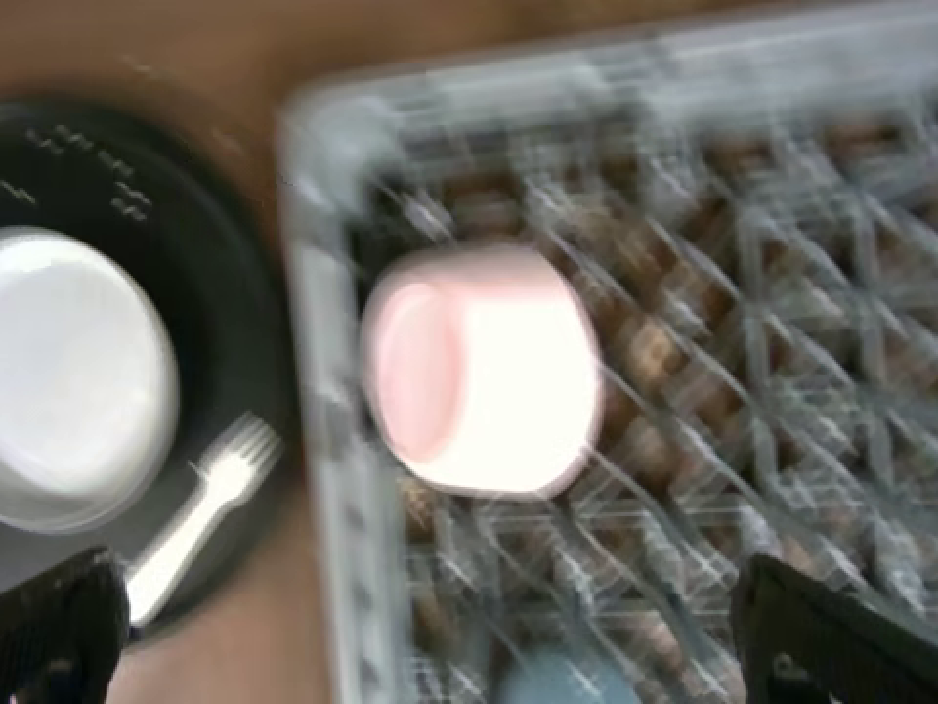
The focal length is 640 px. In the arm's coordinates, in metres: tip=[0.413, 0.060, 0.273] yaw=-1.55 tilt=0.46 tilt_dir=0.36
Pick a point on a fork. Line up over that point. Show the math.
Fork: at (237, 460)
Spot straight below the gripper: (489, 438)
Offset right in the picture ≈ -0.162 m
Offset up in the picture ≈ -0.032 m
Picture right, in the arm's axes = (cos(yaw), sin(yaw)) = (cos(-1.55), sin(-1.55)) = (0.021, -1.000)
Picture up, in the arm's axes = (-sin(yaw), cos(yaw)) = (1.000, 0.021)
Move = offset right × picture right + offset up × picture up = -0.162 × (0.021, -1.000) + (-0.032) × (1.000, 0.021) = (-0.035, 0.161) m
New position = tip + move = (0.413, 0.060) + (-0.035, 0.161) = (0.378, 0.221) m
Distance to move = √((-0.035)² + 0.161²) = 0.165 m
Lined up before the move (within 0.02 m)? 0.165 ≥ 0.02, so no
